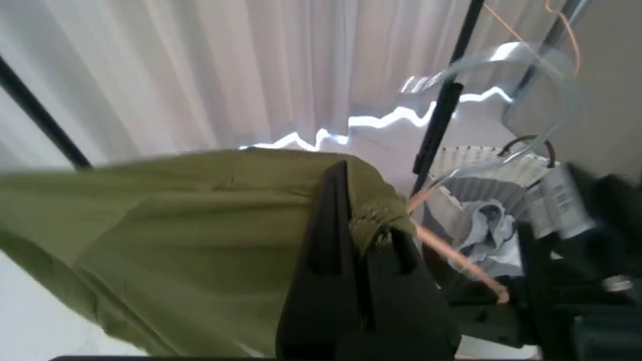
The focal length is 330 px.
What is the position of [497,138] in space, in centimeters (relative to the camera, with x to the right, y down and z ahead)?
(90.7, -21.8, 165.8)

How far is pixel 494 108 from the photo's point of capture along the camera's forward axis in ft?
5.79

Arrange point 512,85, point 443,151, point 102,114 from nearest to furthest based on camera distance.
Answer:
point 443,151
point 102,114
point 512,85

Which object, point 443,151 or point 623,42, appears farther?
point 623,42

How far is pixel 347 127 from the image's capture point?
1.57 m

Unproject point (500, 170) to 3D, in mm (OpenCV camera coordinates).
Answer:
(570, -33, 1025)

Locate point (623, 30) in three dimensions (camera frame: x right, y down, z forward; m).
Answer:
(1.097, -0.547, 1.170)

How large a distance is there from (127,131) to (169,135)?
5.89 inches

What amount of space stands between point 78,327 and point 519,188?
1556 mm

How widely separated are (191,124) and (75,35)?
472 mm

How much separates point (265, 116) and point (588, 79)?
4.394 feet

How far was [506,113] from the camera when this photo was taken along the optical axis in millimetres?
1709

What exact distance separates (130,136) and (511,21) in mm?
1695

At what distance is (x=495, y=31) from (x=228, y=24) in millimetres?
1159

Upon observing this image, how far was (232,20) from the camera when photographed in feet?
3.53

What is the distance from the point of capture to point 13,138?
1.14 meters

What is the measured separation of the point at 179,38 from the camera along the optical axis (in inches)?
41.77

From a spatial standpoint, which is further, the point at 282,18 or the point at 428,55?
the point at 428,55

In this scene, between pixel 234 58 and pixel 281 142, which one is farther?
pixel 281 142

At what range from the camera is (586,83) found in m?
1.31

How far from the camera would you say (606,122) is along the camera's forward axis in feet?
4.20

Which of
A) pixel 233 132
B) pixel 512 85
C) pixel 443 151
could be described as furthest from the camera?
pixel 512 85

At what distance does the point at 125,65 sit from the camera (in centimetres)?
107.2
